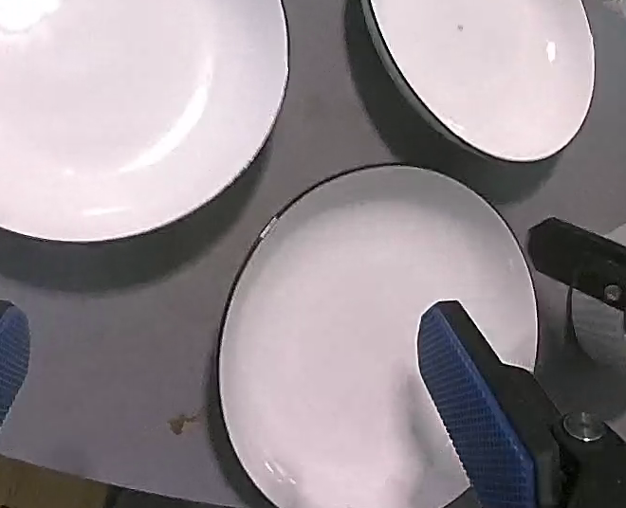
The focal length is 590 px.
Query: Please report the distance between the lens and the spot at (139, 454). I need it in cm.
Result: 24.3 cm
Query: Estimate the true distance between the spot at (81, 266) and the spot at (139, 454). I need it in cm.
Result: 8.9 cm
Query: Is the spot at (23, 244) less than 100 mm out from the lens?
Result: nope
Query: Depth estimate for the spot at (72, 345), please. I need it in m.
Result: 0.233 m
